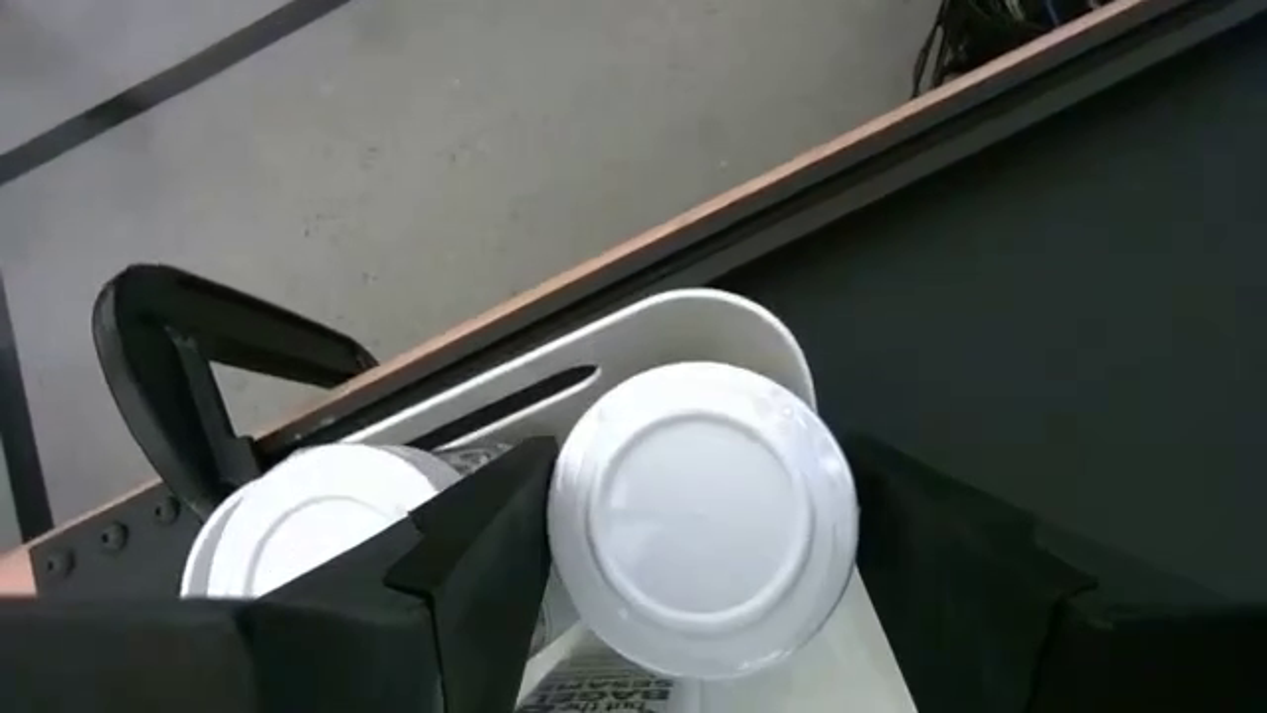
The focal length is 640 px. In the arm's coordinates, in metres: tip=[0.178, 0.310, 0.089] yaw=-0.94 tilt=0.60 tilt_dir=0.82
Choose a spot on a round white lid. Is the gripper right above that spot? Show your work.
Round white lid: pixel (703, 513)
Going straight down, the gripper lands at: (697, 475)
Offset right in the picture ≈ 0.002 m
Offset up in the picture ≈ -0.006 m
Picture right, in the arm's axes = (cos(yaw), sin(yaw)) = (cos(-0.94), sin(-0.94)) = (0.590, -0.808)
Picture up, in the arm's axes = (-sin(yaw), cos(yaw)) = (0.808, 0.590)
Move = offset right × picture right + offset up × picture up = 0.002 × (0.590, -0.808) + (-0.006) × (0.808, 0.590) = (-0.004, -0.005) m
Goal = tip + move = (0.178, 0.310) + (-0.004, -0.005) = (0.174, 0.305) m
Length of the move = √((-0.004)² + (-0.005)²) = 0.006 m
Lined up (within 0.02 m)? 0.006 < 0.02, so yes
